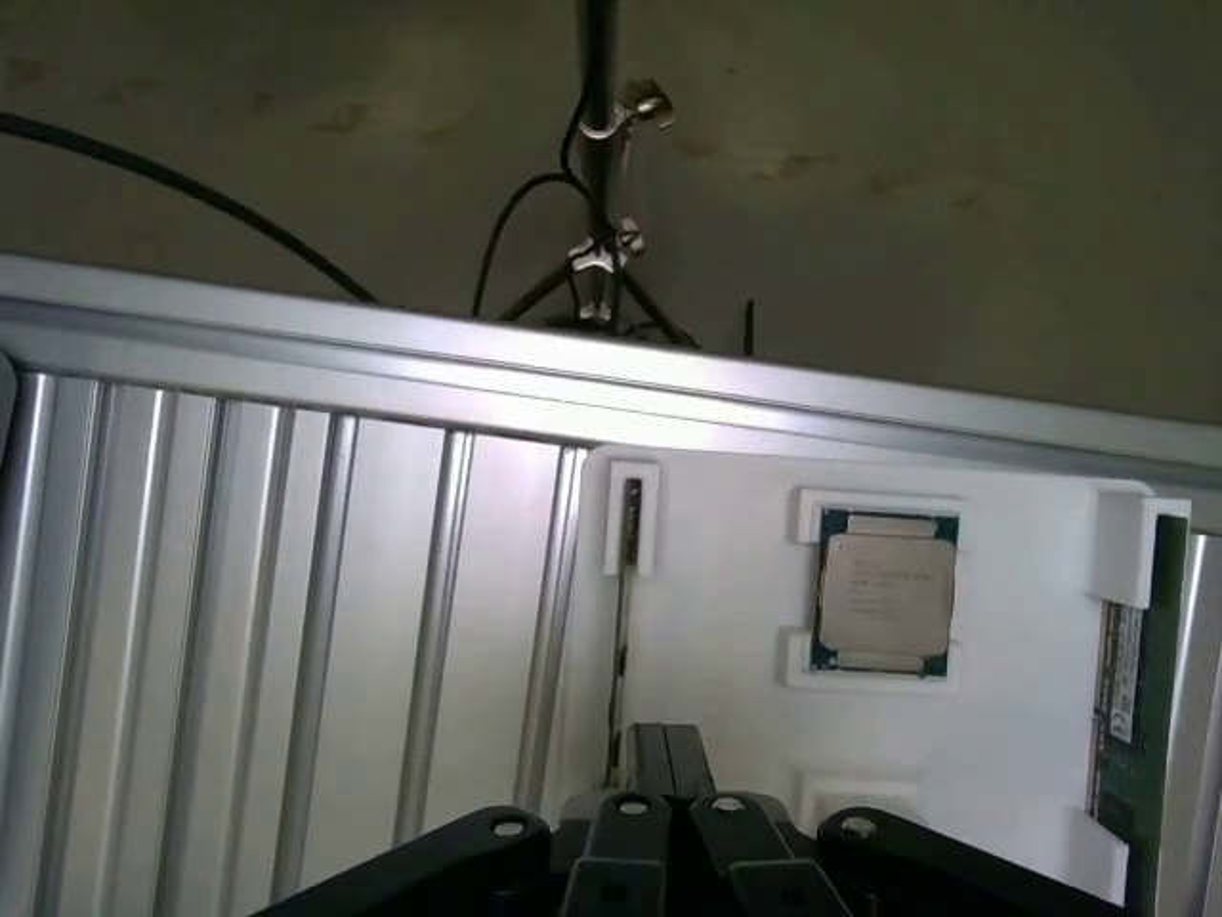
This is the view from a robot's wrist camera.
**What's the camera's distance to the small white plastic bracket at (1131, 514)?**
237 millimetres.

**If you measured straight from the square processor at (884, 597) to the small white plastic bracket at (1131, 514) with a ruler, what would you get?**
82 millimetres.

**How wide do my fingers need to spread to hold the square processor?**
43 millimetres.

